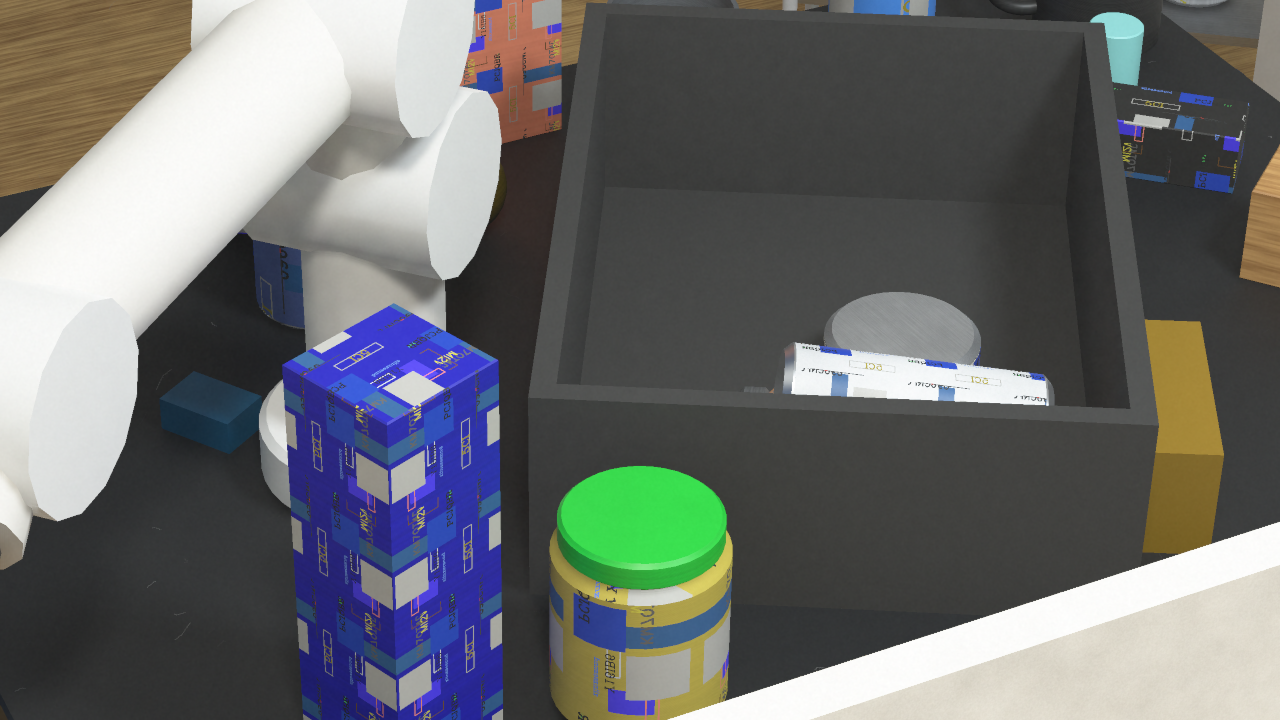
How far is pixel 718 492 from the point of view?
1.541 metres

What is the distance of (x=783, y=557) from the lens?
5.121 feet

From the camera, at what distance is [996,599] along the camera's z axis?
5.145ft

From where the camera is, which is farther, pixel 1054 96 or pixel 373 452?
pixel 1054 96

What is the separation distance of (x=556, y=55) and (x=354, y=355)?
0.588m

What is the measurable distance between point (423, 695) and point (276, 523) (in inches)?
8.85

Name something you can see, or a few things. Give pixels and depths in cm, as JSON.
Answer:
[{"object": "jar", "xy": [639, 597], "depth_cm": 143.7}]

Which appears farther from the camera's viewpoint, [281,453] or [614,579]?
[281,453]

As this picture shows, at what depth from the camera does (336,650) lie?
143.6 cm

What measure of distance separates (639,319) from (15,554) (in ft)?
1.809

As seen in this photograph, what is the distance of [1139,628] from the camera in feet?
3.550

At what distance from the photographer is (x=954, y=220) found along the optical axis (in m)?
1.874

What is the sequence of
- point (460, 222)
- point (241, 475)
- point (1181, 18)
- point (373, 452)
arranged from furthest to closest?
1. point (1181, 18)
2. point (241, 475)
3. point (460, 222)
4. point (373, 452)

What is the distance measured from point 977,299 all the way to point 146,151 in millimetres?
594

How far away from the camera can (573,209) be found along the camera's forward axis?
1.656 meters

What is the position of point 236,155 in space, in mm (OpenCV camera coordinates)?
(-177, -90, 1394)

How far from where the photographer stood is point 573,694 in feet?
4.866

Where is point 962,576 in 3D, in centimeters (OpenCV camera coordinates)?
(15.9, 10.7, 156.1)
